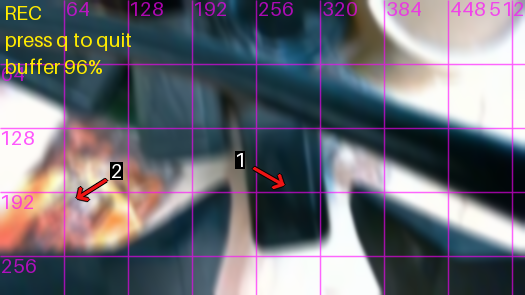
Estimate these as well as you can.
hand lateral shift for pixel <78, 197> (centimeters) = left: 12.7
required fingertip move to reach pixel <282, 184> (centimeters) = left: 0.5, up: 0.7, back: 0.6
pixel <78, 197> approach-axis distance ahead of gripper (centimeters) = 4.6
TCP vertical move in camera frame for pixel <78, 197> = down
